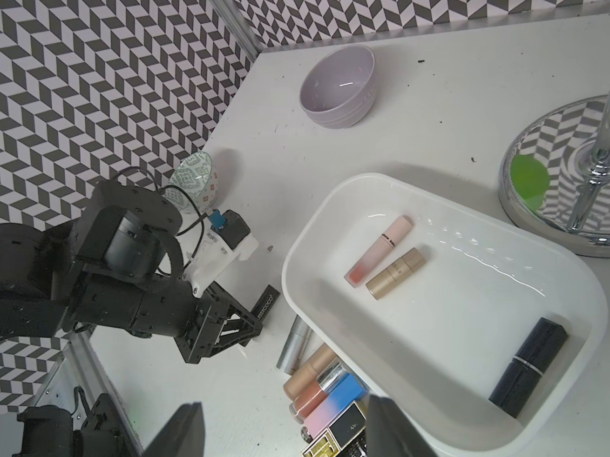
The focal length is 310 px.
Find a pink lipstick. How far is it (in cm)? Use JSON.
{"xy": [379, 251], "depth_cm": 34.8}
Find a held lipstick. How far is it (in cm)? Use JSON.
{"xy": [266, 301], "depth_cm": 40.9}
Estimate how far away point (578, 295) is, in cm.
22.4
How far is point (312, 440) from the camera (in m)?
0.31
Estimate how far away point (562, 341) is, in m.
0.24
